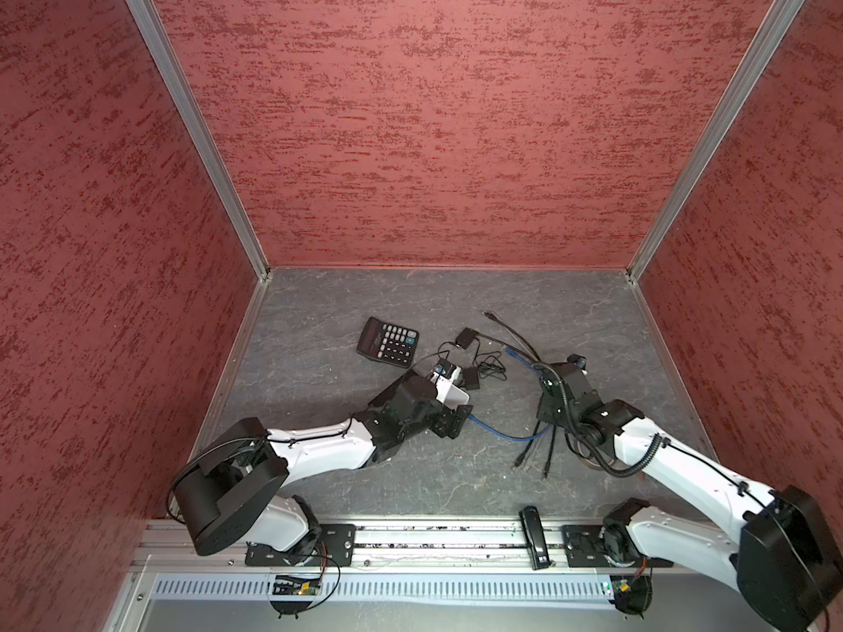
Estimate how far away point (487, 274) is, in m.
1.236
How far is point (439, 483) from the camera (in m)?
0.835
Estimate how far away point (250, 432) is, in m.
0.467
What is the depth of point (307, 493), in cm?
82.0
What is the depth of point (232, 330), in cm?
111.2
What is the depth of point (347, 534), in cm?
76.7
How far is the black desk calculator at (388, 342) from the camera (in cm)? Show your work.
True span ≈ 11.7 cm
Edges: (381, 362), (394, 322)
Apparent span = √((394 - 381)² + (362 - 322)²) = 42 px
Focal length ≈ 390 px
Depth = focal length × true span / apparent span = 390 × 11.7 / 42 = 108.6 cm
